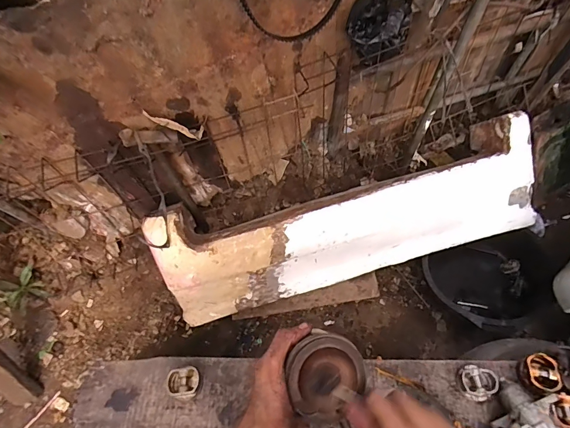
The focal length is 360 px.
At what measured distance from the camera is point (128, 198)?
1.206m

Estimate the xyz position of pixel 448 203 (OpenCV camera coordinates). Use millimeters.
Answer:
(572, -38, 1262)

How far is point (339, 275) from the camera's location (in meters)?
1.314

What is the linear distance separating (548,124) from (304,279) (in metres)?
1.085

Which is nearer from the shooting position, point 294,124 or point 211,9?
point 211,9

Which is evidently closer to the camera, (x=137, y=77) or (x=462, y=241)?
(x=137, y=77)

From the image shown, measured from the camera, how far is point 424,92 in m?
1.410

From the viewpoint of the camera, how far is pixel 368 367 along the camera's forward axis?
0.827 metres

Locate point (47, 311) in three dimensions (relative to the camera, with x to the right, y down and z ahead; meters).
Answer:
(-0.890, 0.363, 1.353)

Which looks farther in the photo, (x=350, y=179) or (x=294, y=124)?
(x=350, y=179)

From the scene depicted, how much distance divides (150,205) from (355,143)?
0.828 metres

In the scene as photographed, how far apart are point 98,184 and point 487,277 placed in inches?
56.84

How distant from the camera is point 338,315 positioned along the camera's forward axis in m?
1.380

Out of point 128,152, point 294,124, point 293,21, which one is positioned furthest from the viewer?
point 294,124

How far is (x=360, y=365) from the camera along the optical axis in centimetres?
32.5

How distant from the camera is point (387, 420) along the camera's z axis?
274 mm

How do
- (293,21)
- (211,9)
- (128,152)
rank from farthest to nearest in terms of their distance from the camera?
(128,152) > (293,21) > (211,9)

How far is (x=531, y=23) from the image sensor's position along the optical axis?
1200 mm

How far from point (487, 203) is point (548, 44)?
0.636 metres

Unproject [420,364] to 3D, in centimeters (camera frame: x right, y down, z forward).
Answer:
(31.5, 35.0, 84.1)

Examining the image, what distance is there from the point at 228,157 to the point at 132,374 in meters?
0.677

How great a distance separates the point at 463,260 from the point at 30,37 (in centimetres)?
151.4

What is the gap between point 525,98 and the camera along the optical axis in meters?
1.464
